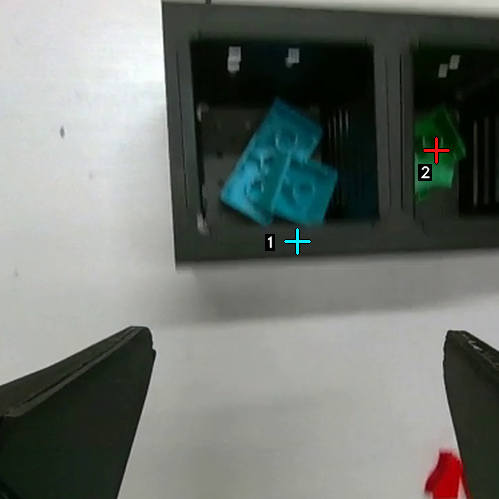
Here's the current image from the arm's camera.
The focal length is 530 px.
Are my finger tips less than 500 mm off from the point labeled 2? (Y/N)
Y

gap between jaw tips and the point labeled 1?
77 mm

